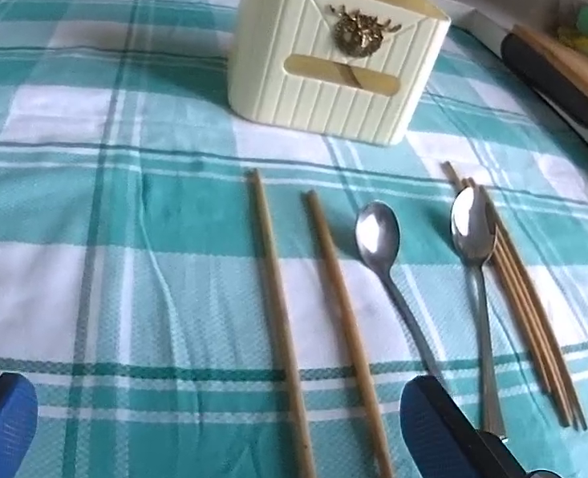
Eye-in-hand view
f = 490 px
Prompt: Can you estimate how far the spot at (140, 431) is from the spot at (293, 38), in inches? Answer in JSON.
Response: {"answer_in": 11.4}

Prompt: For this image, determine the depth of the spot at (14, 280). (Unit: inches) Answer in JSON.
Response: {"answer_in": 9.0}

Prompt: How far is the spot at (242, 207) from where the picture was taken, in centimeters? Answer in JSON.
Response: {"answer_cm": 32.0}

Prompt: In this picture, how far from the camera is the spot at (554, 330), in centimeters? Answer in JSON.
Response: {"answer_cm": 32.4}

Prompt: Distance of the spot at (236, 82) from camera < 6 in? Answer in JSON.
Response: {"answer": false}

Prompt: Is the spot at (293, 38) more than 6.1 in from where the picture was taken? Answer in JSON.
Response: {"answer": true}

